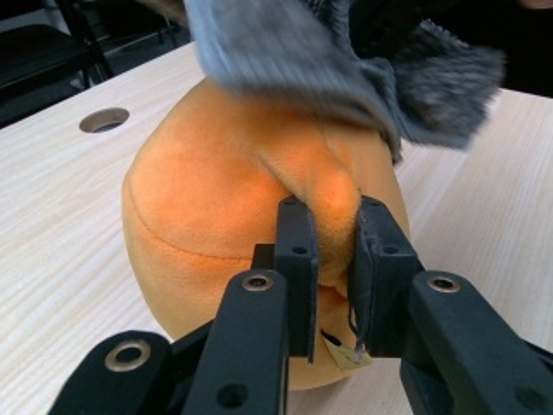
Input: Find the distance between the orange plush located at (216, 215) and the spot at (534, 97).
Output: Roughly 37.8 centimetres.
Input: Is the orange plush located at (216, 215) at less than 9 centimetres from the camera? (Y/N)
Output: N
Input: depth of the spot at (50, 80)
Output: Looks like 117.7 centimetres.
Input: Would you say the spot at (235, 298) or the spot at (263, 248) is farther from the camera?
Output: The spot at (263, 248) lies farther out.
